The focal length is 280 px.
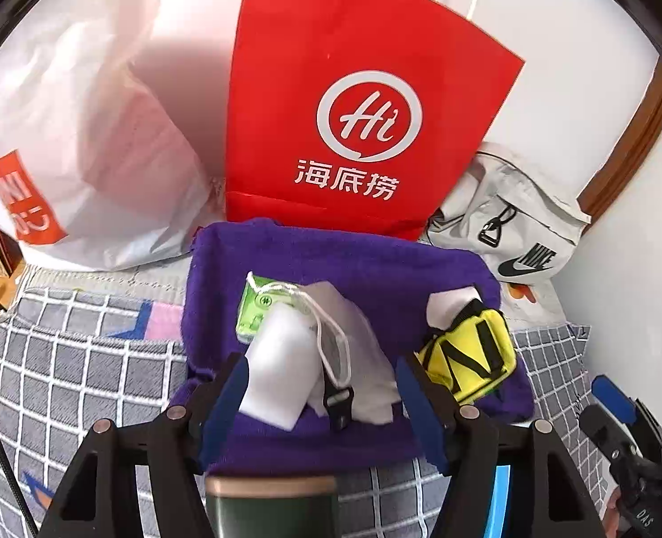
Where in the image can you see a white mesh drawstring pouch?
[354,335]

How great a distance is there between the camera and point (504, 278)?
1.193 ft

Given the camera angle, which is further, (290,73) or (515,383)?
(515,383)

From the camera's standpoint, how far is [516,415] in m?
0.205

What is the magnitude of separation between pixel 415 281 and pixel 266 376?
20.9 cm

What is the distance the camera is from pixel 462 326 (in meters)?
0.225

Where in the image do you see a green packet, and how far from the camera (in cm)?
[256,308], 21.1 cm

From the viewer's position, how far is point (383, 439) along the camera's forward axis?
0.191m

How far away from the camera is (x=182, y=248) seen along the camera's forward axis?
0.236m

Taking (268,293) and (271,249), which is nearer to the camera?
(268,293)

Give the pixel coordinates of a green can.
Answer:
[273, 518]

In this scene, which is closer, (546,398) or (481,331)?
(481,331)

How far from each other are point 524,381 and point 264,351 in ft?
0.931

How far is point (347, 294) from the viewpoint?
276 millimetres

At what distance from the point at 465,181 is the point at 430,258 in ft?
0.360

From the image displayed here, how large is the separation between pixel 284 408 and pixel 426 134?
244 millimetres

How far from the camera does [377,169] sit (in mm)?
236

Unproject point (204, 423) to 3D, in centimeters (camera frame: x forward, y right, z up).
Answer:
(6.4, -3.7, -4.4)

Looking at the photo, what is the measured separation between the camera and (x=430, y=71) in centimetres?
16.0

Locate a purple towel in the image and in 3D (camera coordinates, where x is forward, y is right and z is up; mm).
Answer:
(349, 259), at (291, 20, 10)

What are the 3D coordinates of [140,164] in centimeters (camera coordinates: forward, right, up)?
(15.2, -13.5, 7.8)

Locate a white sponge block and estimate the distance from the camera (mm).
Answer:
(282, 370), 172 mm
